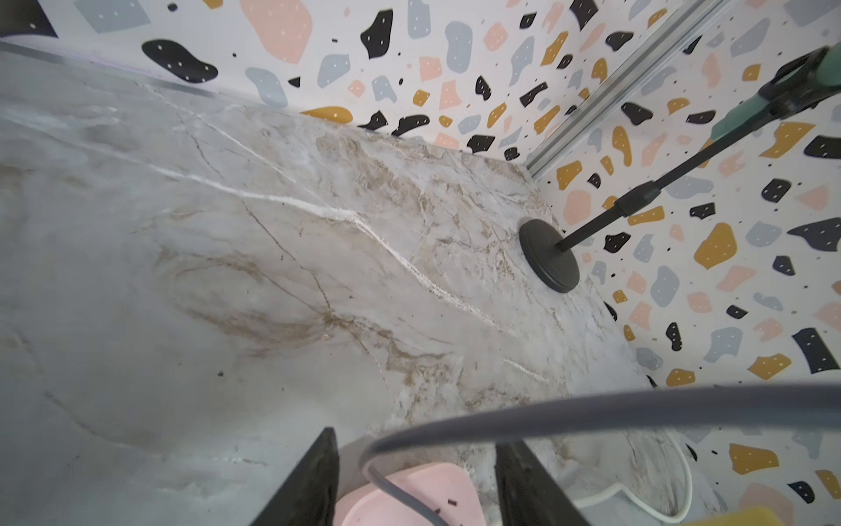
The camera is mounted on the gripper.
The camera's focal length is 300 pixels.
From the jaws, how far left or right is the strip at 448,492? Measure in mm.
20 mm right.
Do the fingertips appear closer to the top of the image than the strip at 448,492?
Yes.
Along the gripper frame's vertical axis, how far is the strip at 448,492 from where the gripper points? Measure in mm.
102 mm down.
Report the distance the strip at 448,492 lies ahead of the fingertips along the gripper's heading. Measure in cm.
Approx. 4 cm.
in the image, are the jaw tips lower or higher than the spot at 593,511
Higher.
